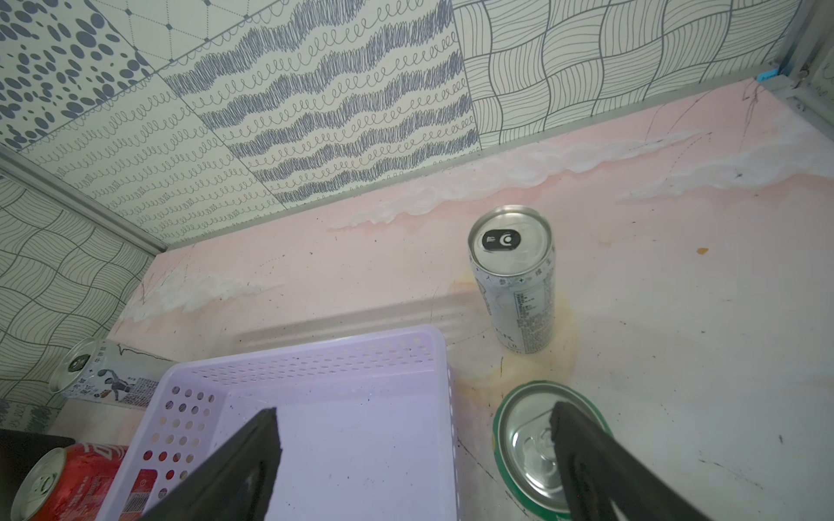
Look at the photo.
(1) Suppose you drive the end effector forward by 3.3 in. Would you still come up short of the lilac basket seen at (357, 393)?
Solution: Yes
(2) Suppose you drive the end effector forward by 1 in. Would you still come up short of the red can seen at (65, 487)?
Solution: Yes
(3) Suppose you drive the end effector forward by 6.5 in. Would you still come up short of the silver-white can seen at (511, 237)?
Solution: No
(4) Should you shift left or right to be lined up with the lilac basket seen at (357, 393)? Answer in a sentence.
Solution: With respect to the fingers, the lilac basket seen at (357, 393) is located on the left.
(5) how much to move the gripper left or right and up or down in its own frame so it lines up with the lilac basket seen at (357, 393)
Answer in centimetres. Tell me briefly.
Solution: Move the gripper 6.4 cm left and 18.9 cm down.
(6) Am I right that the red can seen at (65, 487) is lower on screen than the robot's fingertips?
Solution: Yes.
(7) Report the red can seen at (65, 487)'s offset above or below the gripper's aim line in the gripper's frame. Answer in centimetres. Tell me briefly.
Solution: You'd move 21.5 cm down.
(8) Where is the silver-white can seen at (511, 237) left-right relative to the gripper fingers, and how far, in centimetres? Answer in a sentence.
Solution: The lateral move that lines the hand up with the silver-white can seen at (511, 237) is 6.3 cm right.
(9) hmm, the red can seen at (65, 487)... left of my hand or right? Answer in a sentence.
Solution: The lateral correction needed for the red can seen at (65, 487) is to the left.
